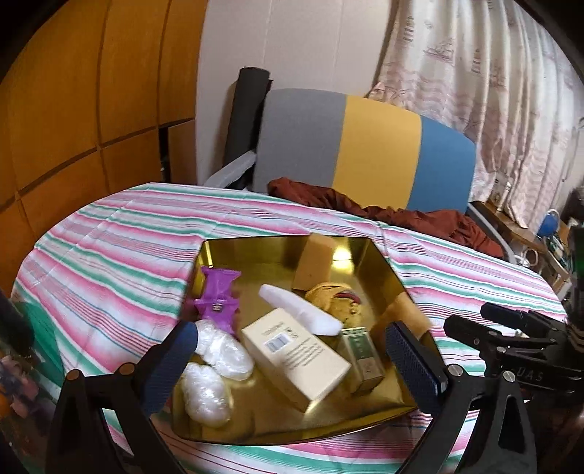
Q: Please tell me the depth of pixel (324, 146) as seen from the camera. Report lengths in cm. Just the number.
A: 89.9
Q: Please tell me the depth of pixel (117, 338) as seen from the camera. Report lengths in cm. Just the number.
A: 21.8
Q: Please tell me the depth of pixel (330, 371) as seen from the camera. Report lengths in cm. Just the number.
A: 17.4
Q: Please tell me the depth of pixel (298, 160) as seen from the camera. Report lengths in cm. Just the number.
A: 94.3
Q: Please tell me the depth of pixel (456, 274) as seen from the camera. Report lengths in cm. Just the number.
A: 39.6
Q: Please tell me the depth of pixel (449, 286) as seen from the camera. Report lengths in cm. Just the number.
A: 36.2
